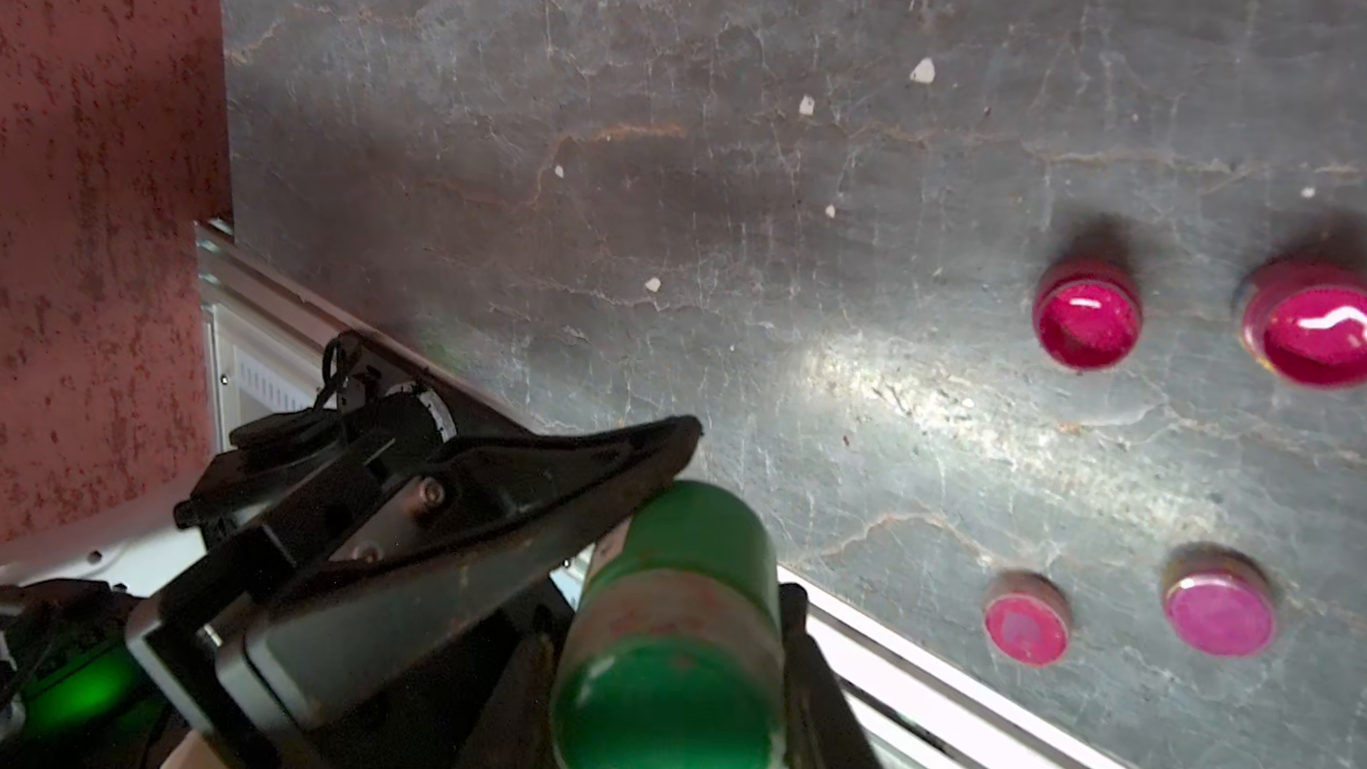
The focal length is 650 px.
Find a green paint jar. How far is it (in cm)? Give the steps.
Position in the image: (667, 722)
Endpoints: (562, 659), (783, 654)
Apparent span = sqrt((783 - 562)^2 + (659 - 654)^2) = 221 px
Physical span ≈ 3.0 cm
Depth = focal length * physical span / apparent span = 650 * 3.0 / 221 = 8.8 cm
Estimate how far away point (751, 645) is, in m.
0.087
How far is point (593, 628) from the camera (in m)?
0.090
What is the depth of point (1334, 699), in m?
0.234
